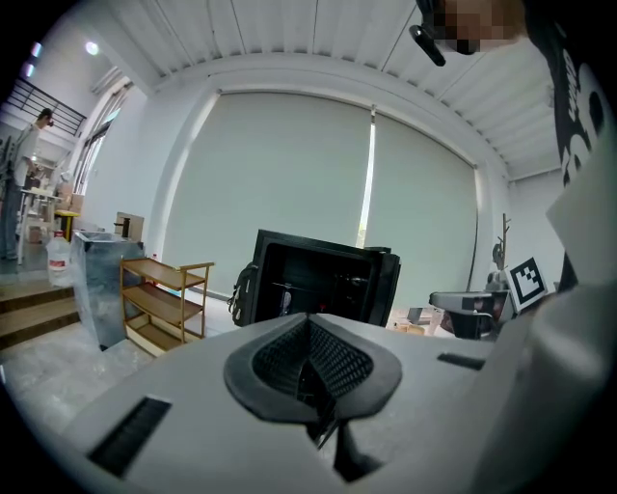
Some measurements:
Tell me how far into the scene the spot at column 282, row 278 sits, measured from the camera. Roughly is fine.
Approximately 71cm.
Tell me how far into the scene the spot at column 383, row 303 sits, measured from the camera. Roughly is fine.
Approximately 36cm.
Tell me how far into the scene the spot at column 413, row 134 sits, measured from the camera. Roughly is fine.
Approximately 121cm.
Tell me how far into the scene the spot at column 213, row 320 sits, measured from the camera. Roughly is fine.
Approximately 89cm.
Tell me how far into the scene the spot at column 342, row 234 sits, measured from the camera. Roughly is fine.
Approximately 117cm.
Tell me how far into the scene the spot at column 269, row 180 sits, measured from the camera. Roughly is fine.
Approximately 112cm.
